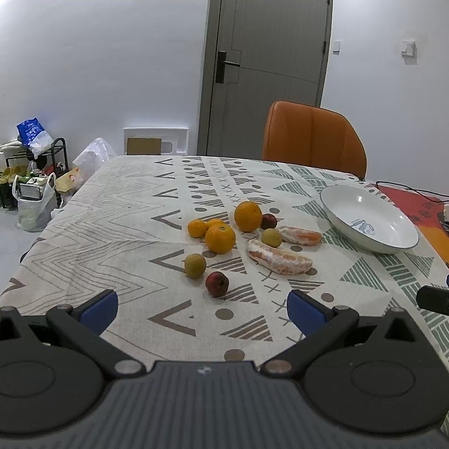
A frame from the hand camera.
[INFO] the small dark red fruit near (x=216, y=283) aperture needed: 2.6 cm
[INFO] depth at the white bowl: 43.5 cm
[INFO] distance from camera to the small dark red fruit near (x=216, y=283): 25.7 cm
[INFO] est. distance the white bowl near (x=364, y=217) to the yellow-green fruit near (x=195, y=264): 36.7 cm
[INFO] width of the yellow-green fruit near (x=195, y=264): 2.4 cm
